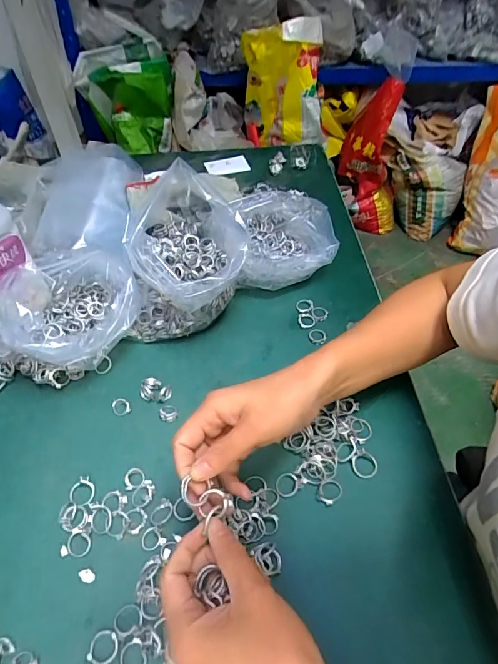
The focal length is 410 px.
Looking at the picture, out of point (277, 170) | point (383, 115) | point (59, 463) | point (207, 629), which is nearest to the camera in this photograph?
point (207, 629)

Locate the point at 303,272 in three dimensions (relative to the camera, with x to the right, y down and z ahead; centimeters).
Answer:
(7.0, -7.7, 51.9)

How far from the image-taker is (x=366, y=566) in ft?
1.049

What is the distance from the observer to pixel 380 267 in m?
1.753

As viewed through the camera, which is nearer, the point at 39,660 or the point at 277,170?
the point at 39,660

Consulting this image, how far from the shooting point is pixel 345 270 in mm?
553

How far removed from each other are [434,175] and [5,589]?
1.864 meters

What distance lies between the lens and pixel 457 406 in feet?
3.880

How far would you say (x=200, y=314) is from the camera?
454 millimetres

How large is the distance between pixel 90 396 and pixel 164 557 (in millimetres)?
185

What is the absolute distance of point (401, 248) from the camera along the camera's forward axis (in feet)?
5.945

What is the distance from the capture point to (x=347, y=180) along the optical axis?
168.1 centimetres

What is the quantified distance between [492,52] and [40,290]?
191.1cm

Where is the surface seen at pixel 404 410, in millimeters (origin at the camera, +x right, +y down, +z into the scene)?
(163, 83, 425)

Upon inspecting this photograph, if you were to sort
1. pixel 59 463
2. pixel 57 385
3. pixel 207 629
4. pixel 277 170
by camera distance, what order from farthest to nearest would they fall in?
pixel 277 170 → pixel 57 385 → pixel 59 463 → pixel 207 629

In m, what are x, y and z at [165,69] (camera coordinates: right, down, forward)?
(-0.320, -1.004, 1.559)

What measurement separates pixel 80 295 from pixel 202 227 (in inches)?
8.79

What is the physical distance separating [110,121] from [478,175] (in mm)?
1436

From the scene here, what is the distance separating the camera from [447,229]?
180.5cm

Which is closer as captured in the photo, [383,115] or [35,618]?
[35,618]

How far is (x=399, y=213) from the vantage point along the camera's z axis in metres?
1.835

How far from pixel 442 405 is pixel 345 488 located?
956mm
